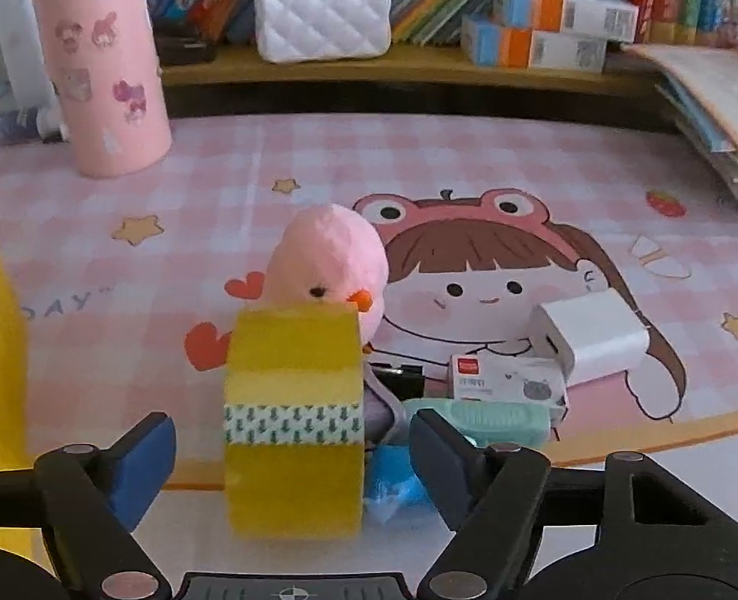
From the camera, how far is pixel <189, 286>?
It's about 0.315 meters away.

I'm trying to figure out how much farther back pixel <352, 88> is than pixel <620, 269>. Any idea?
0.169 meters more distance.

What is the depth value of pixel <1, 43>?
That's 0.414 meters.

